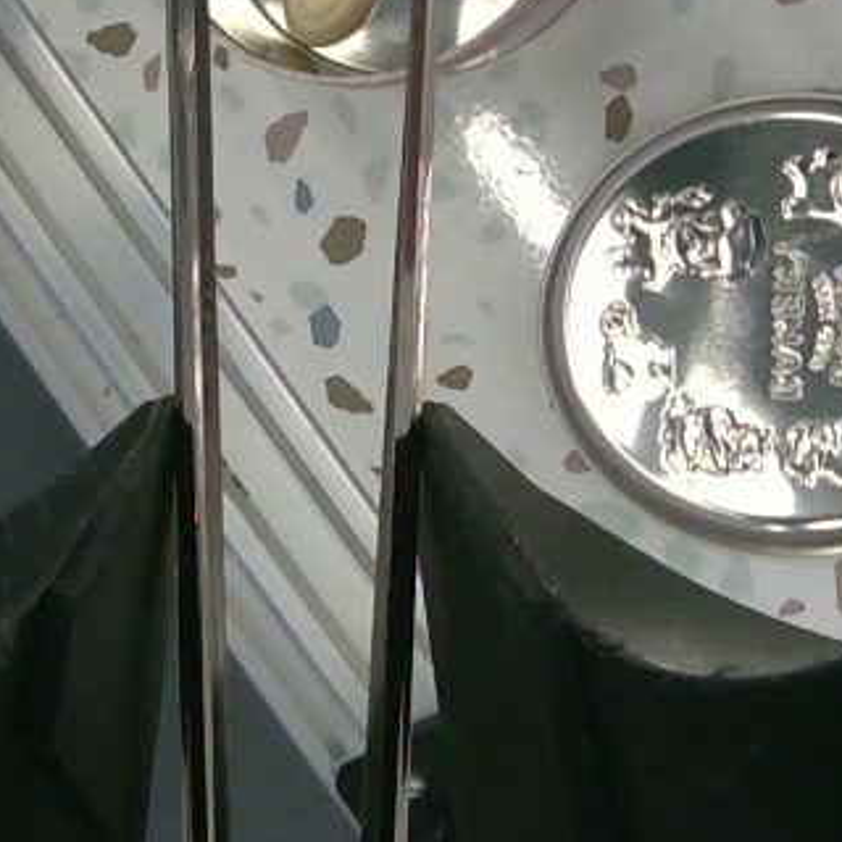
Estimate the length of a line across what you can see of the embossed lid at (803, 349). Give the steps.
Actual size: about 13.5 cm
Edge pixels: (803, 98), (803, 551)
Size in the image = 551 - 98 = 453 px
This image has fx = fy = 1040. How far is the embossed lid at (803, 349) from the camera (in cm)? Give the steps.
Depth = focal length * actual size / size in the image = 1040 * 13.5 / 453 = 31.0 cm
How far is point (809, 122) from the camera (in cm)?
29.1
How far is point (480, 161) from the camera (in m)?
0.33
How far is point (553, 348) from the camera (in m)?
0.33
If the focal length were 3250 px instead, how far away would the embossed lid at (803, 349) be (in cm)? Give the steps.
Depth = focal length * actual size / size in the image = 3250 * 13.5 / 453 = 96.9 cm
